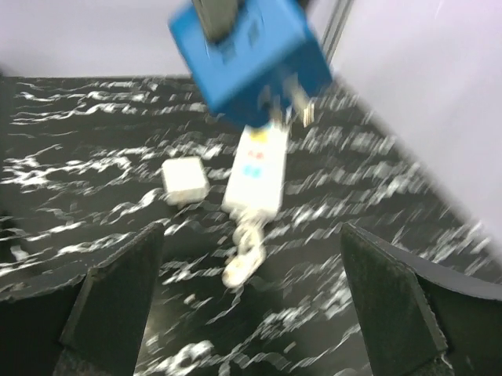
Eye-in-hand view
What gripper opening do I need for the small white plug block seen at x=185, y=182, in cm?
Just about 5.9 cm.
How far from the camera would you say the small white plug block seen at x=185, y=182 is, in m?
I'd say 0.428 m.
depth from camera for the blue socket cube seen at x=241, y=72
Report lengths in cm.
Roughly 13.9 cm from the viewpoint.
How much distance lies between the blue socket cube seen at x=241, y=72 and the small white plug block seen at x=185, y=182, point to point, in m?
Looks like 0.305 m.
